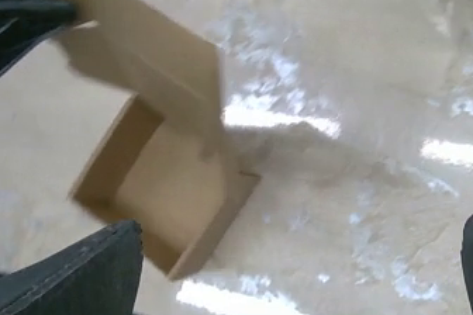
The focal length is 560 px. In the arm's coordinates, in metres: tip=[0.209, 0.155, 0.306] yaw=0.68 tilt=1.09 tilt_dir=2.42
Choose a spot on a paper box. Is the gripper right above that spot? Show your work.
Paper box: at (166, 170)
Where the gripper would land: (421, 255)
Gap right in the image: about -0.221 m
Gap up in the image: about 0.076 m
Image right, in the arm's axes = (cos(yaw), sin(yaw)) = (cos(0.68), sin(0.68)) = (0.778, 0.629)
Image up, in the arm's axes = (-sin(yaw), cos(yaw)) = (-0.629, 0.778)
Move = gap right * image right + gap up * image up = -0.221 * (0.778, 0.629) + 0.076 * (-0.629, 0.778) = (-0.220, -0.080) m
Goal = tip + move = (0.209, 0.155) + (-0.220, -0.080) = (-0.011, 0.075) m
Length of the move = sqrt((-0.220)^2 + (-0.080)^2) = 0.234 m
Lined up (within 0.02 m)? 0.234 >= 0.02, so no
